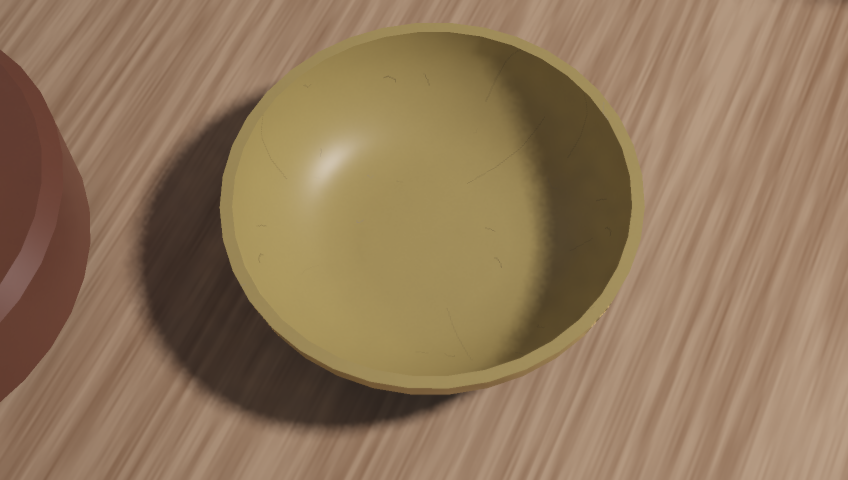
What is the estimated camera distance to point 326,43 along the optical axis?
1.227ft

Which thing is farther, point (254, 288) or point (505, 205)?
point (505, 205)

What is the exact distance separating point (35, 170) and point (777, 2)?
0.692 ft

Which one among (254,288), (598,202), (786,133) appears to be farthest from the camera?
(786,133)

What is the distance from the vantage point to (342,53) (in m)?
0.338

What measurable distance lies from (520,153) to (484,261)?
3.2 centimetres

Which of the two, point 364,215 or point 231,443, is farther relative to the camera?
point 364,215

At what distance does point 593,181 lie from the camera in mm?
333

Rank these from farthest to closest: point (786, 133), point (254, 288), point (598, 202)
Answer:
1. point (786, 133)
2. point (598, 202)
3. point (254, 288)

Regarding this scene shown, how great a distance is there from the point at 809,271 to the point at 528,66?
0.089 meters

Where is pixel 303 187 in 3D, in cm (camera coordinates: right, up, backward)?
(-3.1, 1.4, -34.1)

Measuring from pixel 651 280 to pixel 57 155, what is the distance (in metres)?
0.151

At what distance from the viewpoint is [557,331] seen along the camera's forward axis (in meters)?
0.312

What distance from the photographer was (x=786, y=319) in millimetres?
329

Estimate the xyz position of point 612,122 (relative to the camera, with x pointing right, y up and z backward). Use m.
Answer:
(0.047, 0.029, -0.325)

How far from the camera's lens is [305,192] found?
1.119 feet

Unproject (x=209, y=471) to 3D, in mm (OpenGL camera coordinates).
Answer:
(-51, -55, -314)

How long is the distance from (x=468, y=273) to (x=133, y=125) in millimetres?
104

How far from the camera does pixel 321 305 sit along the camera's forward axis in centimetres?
32.6

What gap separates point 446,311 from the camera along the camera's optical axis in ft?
1.076

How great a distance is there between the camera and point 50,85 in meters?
0.369

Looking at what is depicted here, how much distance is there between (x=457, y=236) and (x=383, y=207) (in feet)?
0.069

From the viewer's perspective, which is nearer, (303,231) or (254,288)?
(254,288)
